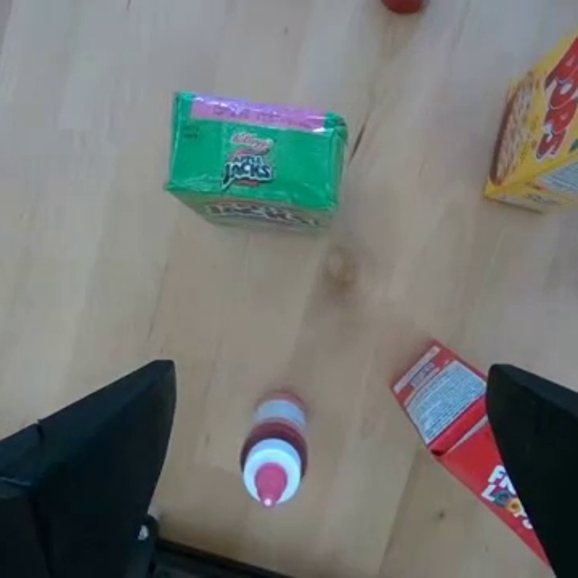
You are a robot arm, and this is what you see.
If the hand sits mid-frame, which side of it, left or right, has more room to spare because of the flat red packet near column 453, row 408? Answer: Left.
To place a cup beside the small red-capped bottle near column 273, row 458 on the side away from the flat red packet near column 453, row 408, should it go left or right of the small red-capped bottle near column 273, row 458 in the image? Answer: Left.
